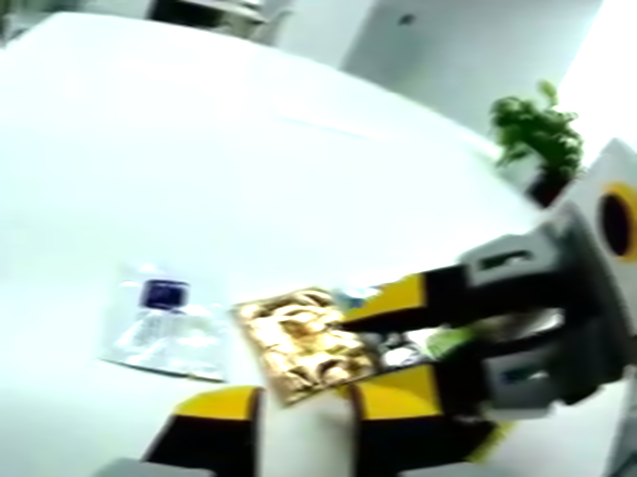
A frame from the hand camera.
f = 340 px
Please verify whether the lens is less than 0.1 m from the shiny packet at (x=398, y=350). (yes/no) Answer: No.
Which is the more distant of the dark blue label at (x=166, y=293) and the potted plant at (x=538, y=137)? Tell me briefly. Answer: The potted plant, I'd say.
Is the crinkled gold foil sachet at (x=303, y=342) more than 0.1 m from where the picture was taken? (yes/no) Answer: Yes.
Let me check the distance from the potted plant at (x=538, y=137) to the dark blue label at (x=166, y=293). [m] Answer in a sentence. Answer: I get 1.068 m.
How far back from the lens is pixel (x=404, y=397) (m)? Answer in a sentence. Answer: The camera is 0.093 m from pixel (x=404, y=397).
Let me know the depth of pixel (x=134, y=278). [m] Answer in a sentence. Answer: That's 0.168 m.
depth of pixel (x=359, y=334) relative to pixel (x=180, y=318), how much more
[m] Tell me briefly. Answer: Something like 0.043 m.
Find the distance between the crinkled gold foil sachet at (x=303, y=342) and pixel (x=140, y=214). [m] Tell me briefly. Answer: Somewhere around 0.134 m.
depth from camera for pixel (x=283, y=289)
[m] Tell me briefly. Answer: About 0.213 m from the camera.
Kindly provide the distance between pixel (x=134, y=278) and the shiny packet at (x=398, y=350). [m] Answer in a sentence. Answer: The distance is about 0.167 m.
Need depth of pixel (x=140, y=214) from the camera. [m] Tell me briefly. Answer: 0.205 m from the camera.
